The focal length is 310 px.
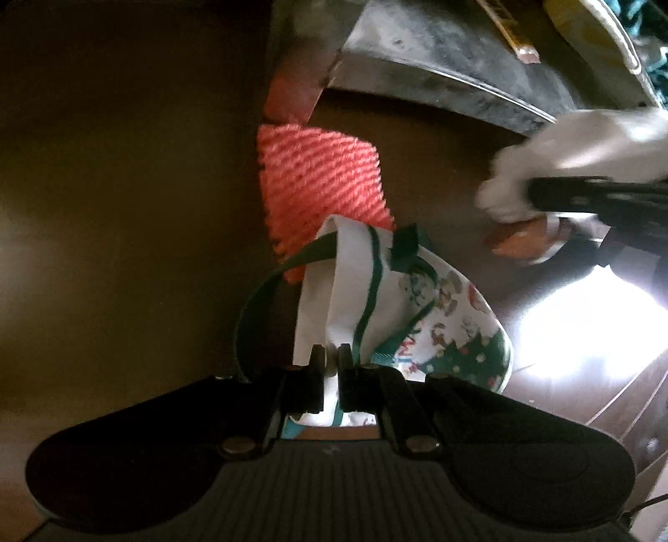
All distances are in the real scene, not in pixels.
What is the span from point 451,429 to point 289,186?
156 millimetres

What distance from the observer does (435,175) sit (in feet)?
0.753

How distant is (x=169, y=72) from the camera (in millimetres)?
175

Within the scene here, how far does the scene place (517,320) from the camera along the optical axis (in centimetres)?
27.4

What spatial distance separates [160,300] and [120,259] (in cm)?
3.7

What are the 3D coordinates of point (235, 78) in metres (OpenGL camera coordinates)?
(-0.071, 0.147, -0.190)

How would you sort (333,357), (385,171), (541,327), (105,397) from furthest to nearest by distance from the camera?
(541,327), (385,171), (105,397), (333,357)

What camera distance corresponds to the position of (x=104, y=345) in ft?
0.511

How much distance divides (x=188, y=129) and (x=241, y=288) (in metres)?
0.114

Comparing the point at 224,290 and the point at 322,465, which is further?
the point at 224,290

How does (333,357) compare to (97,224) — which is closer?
(333,357)

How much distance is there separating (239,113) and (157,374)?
182mm

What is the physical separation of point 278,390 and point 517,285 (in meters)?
0.274

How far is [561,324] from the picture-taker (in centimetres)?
30.8

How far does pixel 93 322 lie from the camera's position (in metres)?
0.154

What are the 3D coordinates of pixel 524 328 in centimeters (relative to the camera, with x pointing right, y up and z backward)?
(20.0, -5.4, -27.9)

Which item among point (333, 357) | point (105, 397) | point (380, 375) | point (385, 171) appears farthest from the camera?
point (385, 171)

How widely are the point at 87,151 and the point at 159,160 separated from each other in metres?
0.061

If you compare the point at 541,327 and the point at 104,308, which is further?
the point at 541,327

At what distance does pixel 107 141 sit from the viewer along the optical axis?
0.160 meters

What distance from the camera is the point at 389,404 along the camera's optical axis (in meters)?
0.077

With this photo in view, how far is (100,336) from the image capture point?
6.11 inches

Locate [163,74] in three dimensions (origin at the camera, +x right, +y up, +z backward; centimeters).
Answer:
(-12.7, 15.3, -17.3)
